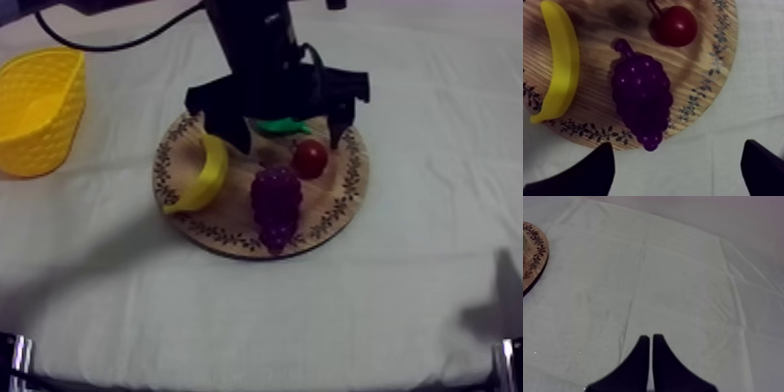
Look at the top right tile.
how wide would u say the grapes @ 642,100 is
6.7 centimetres

